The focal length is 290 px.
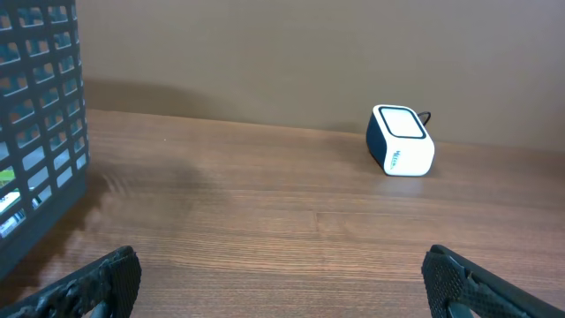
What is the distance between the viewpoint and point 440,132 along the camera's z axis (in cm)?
65.8

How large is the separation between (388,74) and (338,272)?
43.8 centimetres

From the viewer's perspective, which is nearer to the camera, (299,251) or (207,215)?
(299,251)

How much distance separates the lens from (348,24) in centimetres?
53.7

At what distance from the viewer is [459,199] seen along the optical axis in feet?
1.50

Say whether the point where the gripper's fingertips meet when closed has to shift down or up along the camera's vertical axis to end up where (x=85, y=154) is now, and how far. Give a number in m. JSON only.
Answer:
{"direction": "up", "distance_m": 0.041}

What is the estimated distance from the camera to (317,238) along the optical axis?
347mm

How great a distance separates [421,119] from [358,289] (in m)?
0.47

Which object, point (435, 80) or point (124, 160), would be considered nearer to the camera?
point (124, 160)

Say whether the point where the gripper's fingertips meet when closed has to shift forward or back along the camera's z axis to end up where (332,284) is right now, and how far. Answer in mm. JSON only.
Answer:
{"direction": "forward", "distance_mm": 197}

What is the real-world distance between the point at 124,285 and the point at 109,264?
1.2 centimetres

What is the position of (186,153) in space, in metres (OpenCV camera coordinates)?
(-0.163, -0.011, 0.485)

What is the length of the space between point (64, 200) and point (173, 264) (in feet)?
0.51

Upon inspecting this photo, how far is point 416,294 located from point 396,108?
1.143ft

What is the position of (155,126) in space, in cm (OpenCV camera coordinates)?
(-24.8, -6.5, 55.8)

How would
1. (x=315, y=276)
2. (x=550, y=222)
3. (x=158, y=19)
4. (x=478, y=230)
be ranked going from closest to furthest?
(x=315, y=276)
(x=478, y=230)
(x=550, y=222)
(x=158, y=19)

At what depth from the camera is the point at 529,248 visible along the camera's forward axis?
0.37 metres

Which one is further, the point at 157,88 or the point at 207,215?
the point at 157,88

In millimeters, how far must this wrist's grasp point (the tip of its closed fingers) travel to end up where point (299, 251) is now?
242

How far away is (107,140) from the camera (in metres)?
0.49

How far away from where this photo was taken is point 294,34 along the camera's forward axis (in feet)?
1.79

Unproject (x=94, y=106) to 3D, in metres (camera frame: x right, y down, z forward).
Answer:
(-0.403, -0.114, 0.608)

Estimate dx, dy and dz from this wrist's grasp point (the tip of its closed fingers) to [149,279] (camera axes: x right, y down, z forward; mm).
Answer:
(-127, 81, 178)

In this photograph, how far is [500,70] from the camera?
0.58m

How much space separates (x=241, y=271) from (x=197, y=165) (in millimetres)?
216

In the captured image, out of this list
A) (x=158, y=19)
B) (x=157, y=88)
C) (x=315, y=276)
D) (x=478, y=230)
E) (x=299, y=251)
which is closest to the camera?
(x=315, y=276)

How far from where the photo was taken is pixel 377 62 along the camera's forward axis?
575mm
